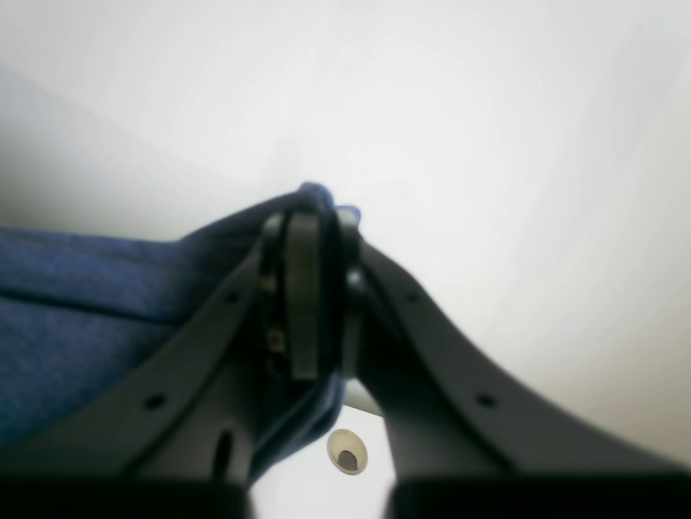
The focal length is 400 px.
how far away is the surface at column 430, row 350 from the camera in this shot
(in metres) Reply in plain English.
The depth is 0.069m.
Not the pixel distance, the real one: how far is the surface at column 449, row 92 from the surface at column 220, row 357, in metres? Reply in plain English.
Around 0.448m.
Between the surface at column 269, row 40 and the surface at column 430, row 350, how far is it, in metres? Reply in plain English.
I'd say 0.440m.
As seen in the photo, which lies farther from the camera: the surface at column 293, row 290 or the surface at column 449, row 92? Reply in plain English.
The surface at column 449, row 92, by depth.
